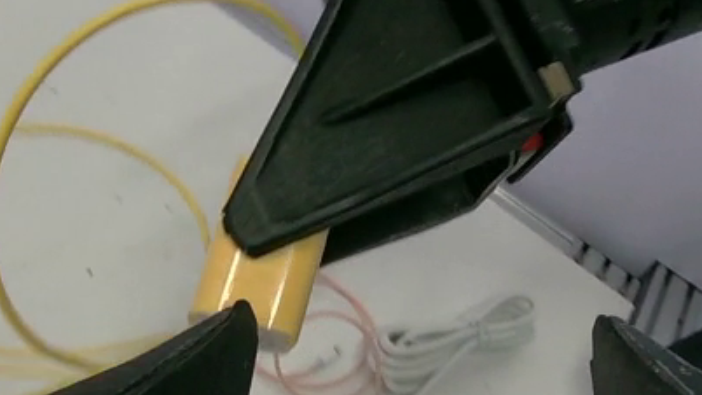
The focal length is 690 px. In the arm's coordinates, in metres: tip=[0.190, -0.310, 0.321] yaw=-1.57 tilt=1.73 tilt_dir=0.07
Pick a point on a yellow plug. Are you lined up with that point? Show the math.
Yellow plug: at (275, 284)
Going straight down, the gripper lands: below the picture
Gap right in the picture ≈ -0.033 m
Gap up in the picture ≈ 0.016 m
Picture right, in the arm's axes = (cos(yaw), sin(yaw)) = (cos(-1.57), sin(-1.57)) = (0.001, -1.000)
Picture up, in the arm's axes = (-sin(yaw), cos(yaw)) = (1.000, 0.001)
Move = gap right × picture right + gap up × picture up = -0.033 × (0.001, -1.000) + 0.016 × (1.000, 0.001) = (0.016, 0.033) m
New position = tip + move = (0.190, -0.310) + (0.016, 0.033) = (0.206, -0.277) m
Distance to move = √(0.016² + 0.033²) = 0.037 m
Lined up (within 0.02 m)? 0.037 ≥ 0.02, so no
